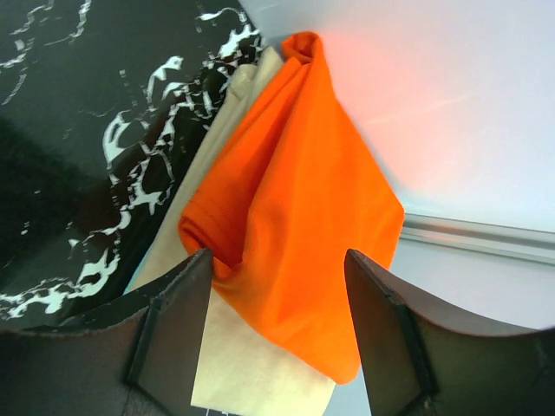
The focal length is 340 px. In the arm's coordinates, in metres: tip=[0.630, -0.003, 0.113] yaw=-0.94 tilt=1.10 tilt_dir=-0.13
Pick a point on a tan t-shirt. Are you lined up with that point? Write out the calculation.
Tan t-shirt: pixel (234, 381)
Where the gripper would land, going straight down: (177, 234)
Gap right in the image ≈ 0.022 m
Gap up in the image ≈ -0.097 m
Image right, in the arm's axes = (cos(yaw), sin(yaw)) = (cos(-0.94), sin(-0.94)) = (0.590, -0.808)
Image up, in the arm's axes = (-sin(yaw), cos(yaw)) = (0.808, 0.590)
Move = gap right * image right + gap up * image up = 0.022 * (0.590, -0.808) + (-0.097) * (0.808, 0.590) = (-0.065, -0.075) m
New position = tip + move = (0.630, -0.003) + (-0.065, -0.075) = (0.565, -0.078) m
Length of the move = sqrt((-0.065)^2 + (-0.075)^2) = 0.099 m
Lined up (within 0.02 m)? 0.099 >= 0.02, so no
